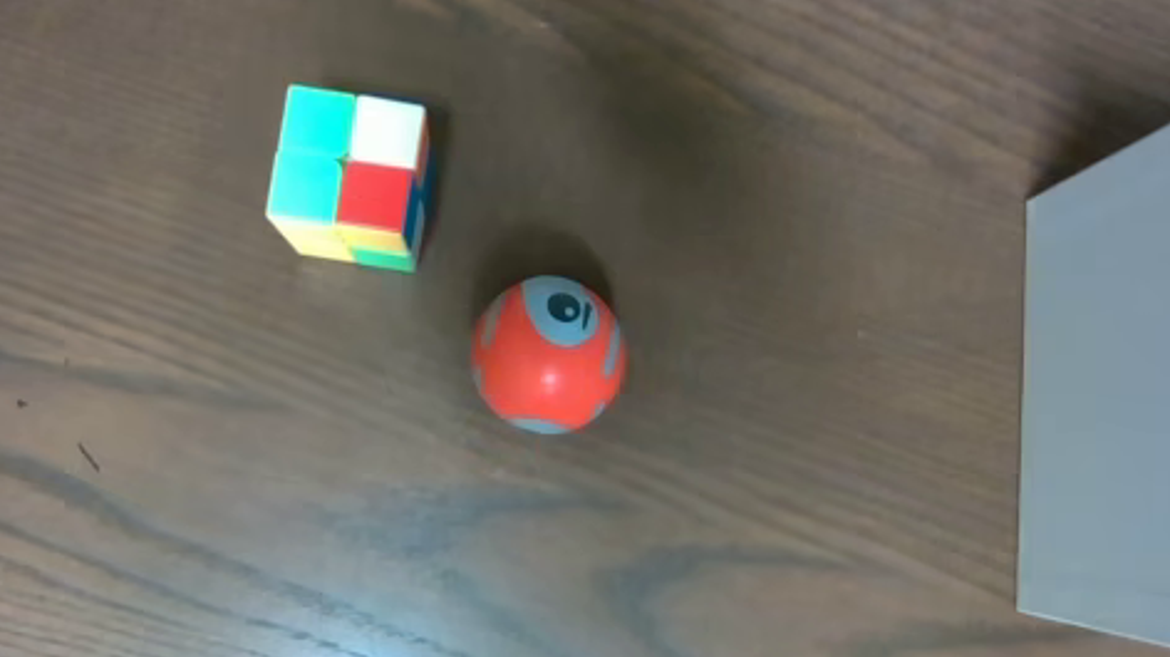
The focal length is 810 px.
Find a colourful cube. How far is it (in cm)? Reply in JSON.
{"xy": [345, 207], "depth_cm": 28.6}
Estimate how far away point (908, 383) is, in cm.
35.1
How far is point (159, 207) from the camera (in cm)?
33.0
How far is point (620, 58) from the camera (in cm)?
34.8
